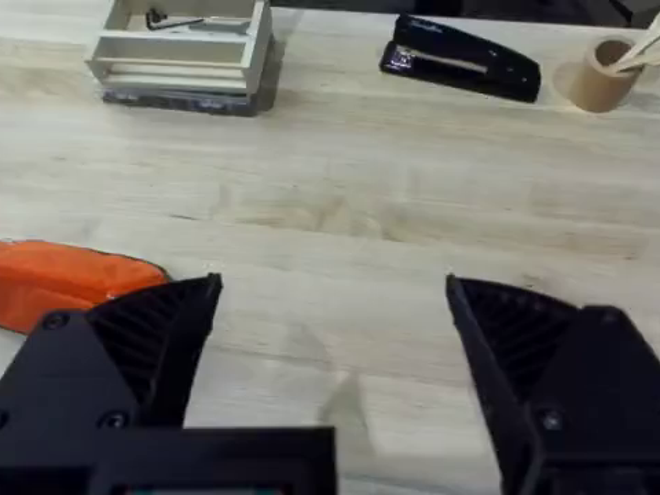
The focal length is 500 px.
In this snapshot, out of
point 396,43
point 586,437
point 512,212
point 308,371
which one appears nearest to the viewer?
point 586,437

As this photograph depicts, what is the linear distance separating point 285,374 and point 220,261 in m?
0.136

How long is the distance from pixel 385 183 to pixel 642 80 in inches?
12.92

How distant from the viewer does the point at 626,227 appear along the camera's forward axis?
511 mm

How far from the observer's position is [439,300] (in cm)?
49.4

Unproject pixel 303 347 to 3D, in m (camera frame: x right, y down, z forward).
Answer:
(-0.026, 0.096, 0.484)

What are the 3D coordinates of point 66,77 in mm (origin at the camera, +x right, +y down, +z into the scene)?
(-337, -218, 639)

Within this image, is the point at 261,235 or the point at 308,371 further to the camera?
the point at 261,235

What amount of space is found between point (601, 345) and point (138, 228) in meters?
0.504

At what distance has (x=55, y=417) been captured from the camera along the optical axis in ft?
0.356

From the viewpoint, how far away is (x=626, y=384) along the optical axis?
0.115 meters

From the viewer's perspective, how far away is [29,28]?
67.8 centimetres

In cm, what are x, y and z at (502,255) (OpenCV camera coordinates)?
(17.4, 0.8, 50.8)

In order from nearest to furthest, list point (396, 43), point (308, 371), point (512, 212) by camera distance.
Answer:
point (308, 371) < point (512, 212) < point (396, 43)

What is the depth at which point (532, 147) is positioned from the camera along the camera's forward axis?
554 millimetres

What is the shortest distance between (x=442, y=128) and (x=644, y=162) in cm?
21.7

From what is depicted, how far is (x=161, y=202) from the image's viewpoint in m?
0.557

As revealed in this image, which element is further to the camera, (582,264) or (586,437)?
(582,264)

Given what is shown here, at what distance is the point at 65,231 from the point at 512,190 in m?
0.486

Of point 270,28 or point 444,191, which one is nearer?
point 444,191

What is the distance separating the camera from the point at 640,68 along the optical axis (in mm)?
512

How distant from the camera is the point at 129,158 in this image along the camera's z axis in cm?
58.3

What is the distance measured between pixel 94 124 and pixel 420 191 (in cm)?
39.8
